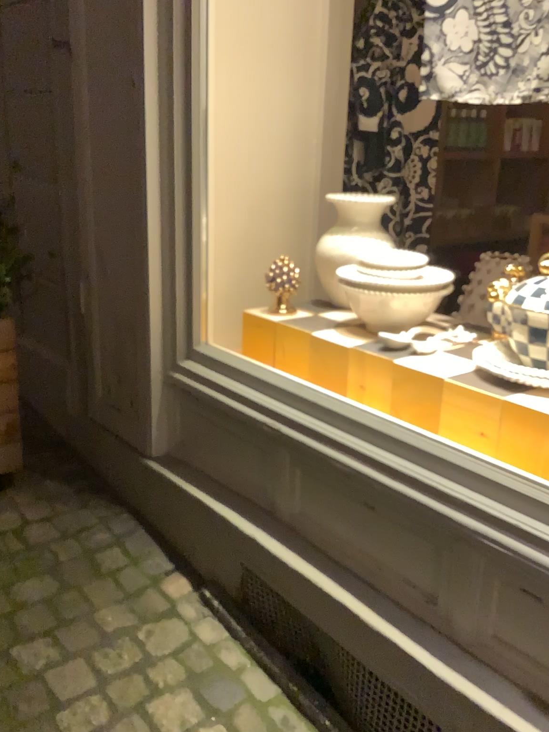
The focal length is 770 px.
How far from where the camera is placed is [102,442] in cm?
241

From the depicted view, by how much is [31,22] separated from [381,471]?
1.81 meters

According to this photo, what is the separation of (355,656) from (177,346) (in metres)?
0.95

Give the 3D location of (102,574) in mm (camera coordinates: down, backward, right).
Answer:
(547, -1995, -449)

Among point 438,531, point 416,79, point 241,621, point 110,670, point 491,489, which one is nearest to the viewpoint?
point 491,489

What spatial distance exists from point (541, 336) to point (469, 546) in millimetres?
433

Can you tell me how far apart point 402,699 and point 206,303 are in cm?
116

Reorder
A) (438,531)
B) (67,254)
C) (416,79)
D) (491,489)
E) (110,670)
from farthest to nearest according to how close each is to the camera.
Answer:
1. (67,254)
2. (416,79)
3. (110,670)
4. (438,531)
5. (491,489)

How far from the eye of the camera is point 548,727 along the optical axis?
48.7 inches

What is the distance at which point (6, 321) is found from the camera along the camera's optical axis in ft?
7.11

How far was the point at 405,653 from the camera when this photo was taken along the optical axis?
1.42 metres

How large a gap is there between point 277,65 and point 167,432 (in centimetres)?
106

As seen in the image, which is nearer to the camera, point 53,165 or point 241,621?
point 241,621

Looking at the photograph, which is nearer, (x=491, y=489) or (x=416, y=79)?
(x=491, y=489)

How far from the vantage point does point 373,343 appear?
69.3 inches

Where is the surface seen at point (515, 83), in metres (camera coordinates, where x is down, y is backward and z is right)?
(-0.59, -1.61, 0.51)

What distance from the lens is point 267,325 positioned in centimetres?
201

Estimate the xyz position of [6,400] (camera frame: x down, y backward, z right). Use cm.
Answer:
(10, -222, -78)

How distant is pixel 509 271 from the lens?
191cm

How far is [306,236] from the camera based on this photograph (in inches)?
92.9

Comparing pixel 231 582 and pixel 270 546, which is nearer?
pixel 270 546

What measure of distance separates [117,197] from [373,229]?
0.71 m

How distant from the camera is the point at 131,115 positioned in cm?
201
